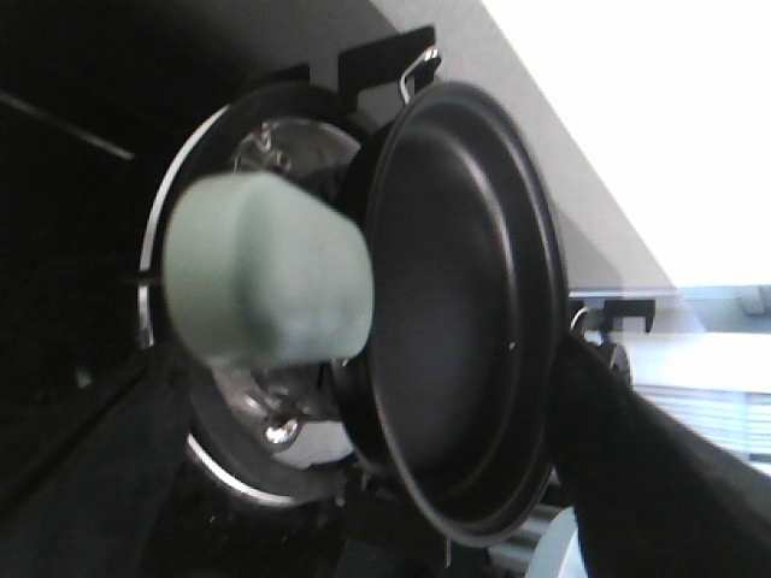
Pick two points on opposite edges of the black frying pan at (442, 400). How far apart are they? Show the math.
True span: about 15.1 cm
Edge pixels: (443, 532), (459, 85)
Span in pixels = sqrt((459 - 443)^2 + (532 - 85)^2) = 447 px
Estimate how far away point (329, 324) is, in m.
0.104
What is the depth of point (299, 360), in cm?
9.7
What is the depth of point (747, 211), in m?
0.777
